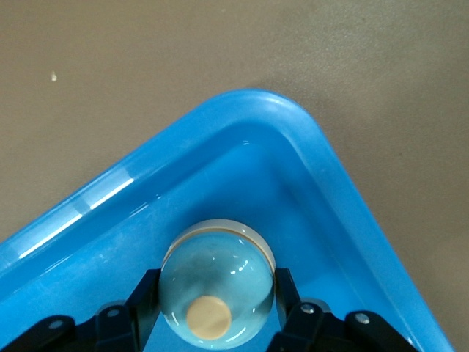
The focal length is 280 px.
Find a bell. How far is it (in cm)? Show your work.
Position in the image: (216, 286)
Edge pixels: (159, 282), (273, 286)
Size in the image = sqrt((273 - 159)^2 + (286 - 282)^2) = 114 px
True size: about 5.5 cm
Depth = focal length * true size / size in the image = 280 * 5.5 / 114 = 13.5 cm
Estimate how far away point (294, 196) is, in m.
0.153
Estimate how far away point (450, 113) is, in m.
0.147
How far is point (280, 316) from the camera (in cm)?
13.2
